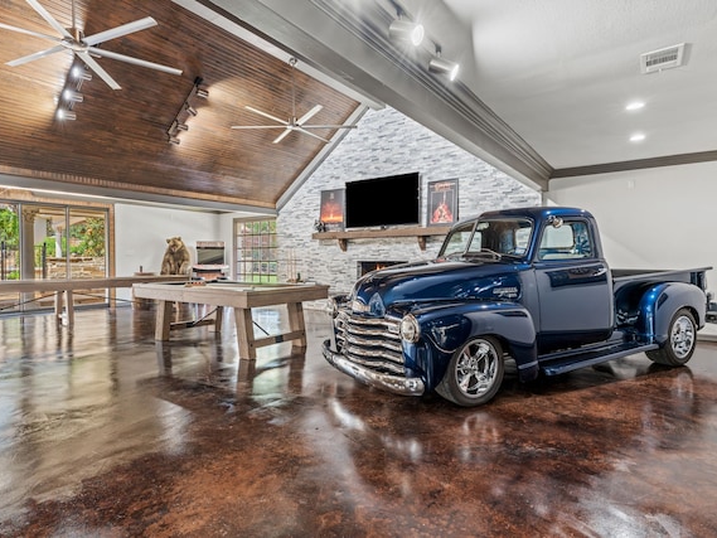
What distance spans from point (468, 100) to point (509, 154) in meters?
1.70

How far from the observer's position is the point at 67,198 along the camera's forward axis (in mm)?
9009

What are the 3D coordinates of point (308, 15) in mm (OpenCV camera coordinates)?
(-257, -1284, 2142)

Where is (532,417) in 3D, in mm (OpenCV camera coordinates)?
(1231, 1054, 3014)

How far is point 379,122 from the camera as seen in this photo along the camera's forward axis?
28.9 ft

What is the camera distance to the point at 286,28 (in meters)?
2.12

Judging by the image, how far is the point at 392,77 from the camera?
278 centimetres

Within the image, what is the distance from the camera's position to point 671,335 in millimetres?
4226

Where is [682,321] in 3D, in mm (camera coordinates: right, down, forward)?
(3310, 541, 4365)

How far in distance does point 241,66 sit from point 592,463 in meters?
6.61

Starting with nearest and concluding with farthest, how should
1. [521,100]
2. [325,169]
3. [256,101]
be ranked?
[521,100] < [256,101] < [325,169]

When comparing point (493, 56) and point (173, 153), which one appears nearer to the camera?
point (493, 56)

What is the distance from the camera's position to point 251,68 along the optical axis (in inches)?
259

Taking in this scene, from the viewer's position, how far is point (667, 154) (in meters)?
5.92

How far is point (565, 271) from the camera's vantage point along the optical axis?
143 inches

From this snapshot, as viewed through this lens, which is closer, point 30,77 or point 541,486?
point 541,486

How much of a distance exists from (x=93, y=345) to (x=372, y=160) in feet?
19.8

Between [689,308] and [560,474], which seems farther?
[689,308]

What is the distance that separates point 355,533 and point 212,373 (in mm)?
2801

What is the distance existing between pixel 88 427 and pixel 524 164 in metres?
5.54

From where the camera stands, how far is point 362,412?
3110mm

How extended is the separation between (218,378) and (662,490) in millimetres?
3373

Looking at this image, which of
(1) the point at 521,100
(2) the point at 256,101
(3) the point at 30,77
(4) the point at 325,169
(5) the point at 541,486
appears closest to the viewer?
(5) the point at 541,486
